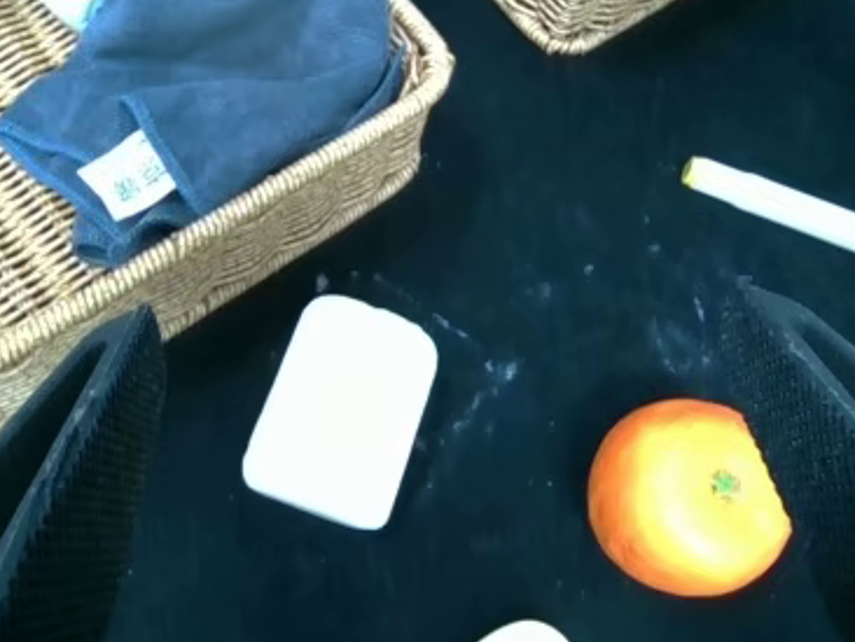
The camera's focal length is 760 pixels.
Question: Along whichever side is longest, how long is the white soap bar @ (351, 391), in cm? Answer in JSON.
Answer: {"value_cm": 8.3}

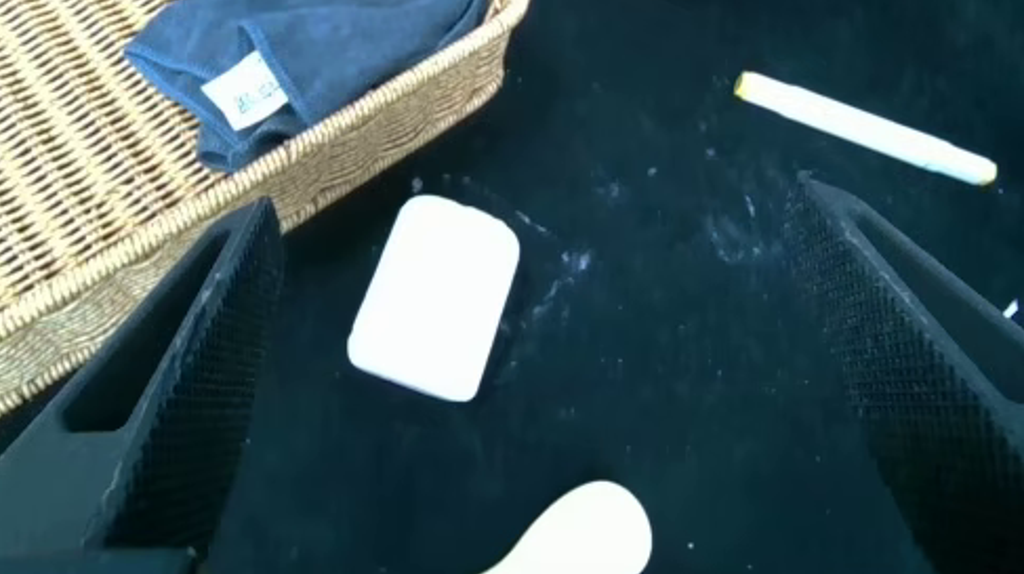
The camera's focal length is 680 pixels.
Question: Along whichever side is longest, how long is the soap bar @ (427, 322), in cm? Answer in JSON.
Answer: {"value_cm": 8.4}

